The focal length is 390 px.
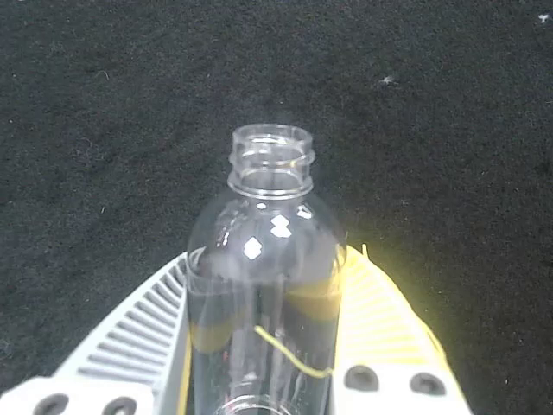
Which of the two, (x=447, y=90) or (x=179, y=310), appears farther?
(x=447, y=90)

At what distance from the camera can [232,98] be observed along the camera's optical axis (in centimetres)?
23.5

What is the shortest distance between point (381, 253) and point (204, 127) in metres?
0.120

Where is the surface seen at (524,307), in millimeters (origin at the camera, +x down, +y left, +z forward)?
(56, -138, 212)

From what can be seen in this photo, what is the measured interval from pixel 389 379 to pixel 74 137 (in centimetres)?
19.5

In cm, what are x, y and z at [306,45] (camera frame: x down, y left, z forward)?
(-10.4, -2.6, 26.0)

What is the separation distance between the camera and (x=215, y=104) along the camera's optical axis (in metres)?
0.231

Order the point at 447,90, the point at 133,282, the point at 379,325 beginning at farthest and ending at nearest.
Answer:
the point at 447,90, the point at 133,282, the point at 379,325

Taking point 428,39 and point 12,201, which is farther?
point 428,39

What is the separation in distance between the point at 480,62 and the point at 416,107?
0.071 meters

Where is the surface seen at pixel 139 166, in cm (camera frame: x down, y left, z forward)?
(-1.9, 6.8, 20.9)

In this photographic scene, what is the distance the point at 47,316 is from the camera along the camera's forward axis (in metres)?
0.175

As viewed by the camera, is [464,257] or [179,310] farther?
[464,257]

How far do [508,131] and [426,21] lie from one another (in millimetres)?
99

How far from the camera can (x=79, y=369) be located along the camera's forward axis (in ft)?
0.270

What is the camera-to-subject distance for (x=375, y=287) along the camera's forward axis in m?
0.110

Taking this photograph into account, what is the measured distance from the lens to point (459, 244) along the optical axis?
22.1cm

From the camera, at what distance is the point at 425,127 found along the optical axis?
0.817ft

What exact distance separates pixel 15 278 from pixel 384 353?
6.59 inches

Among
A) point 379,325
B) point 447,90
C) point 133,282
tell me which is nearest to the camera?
point 379,325

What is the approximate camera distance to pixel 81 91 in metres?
0.221

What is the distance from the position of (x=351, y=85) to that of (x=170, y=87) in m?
0.113

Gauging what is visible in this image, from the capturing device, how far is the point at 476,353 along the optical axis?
0.198m
